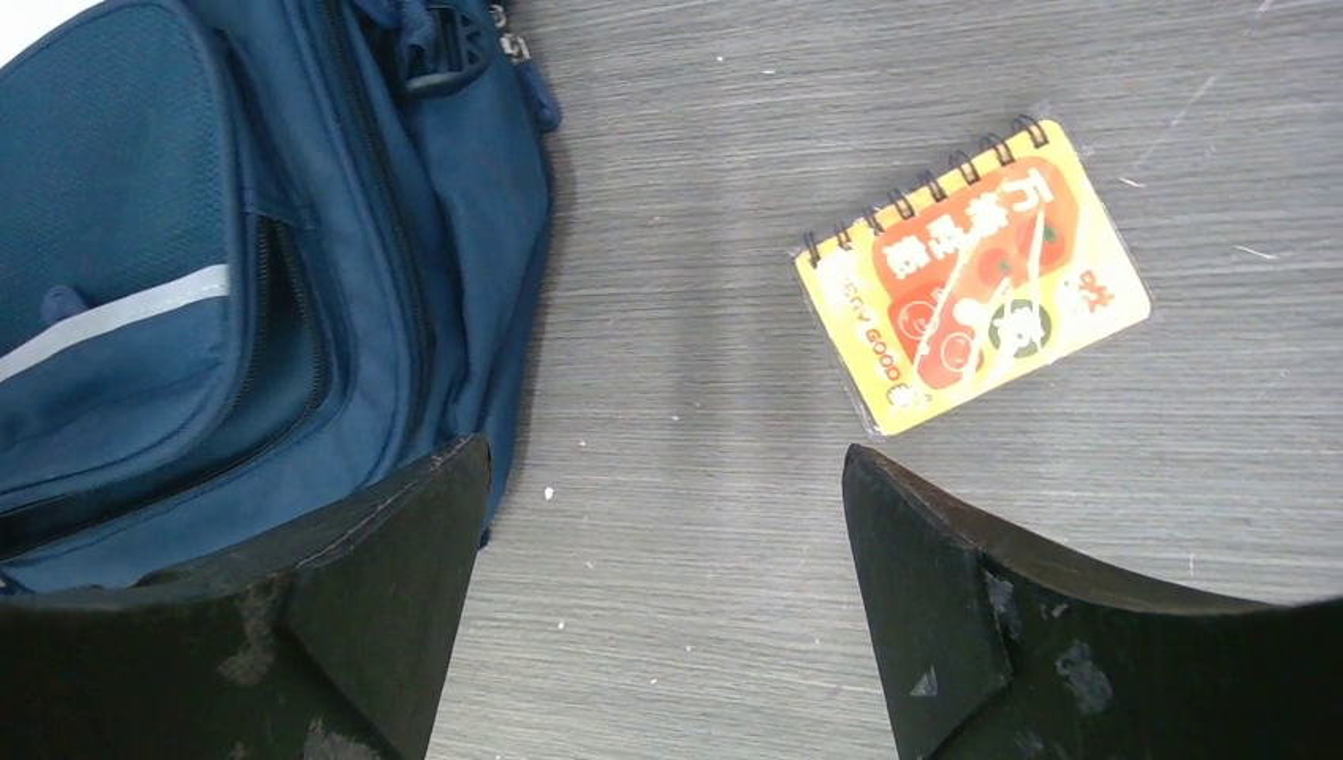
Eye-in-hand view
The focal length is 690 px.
| the small yellow spiral notebook near (971, 269) camera depth | 255 millimeters. |
| true width of the small yellow spiral notebook near (971, 269) | 107 millimeters. |
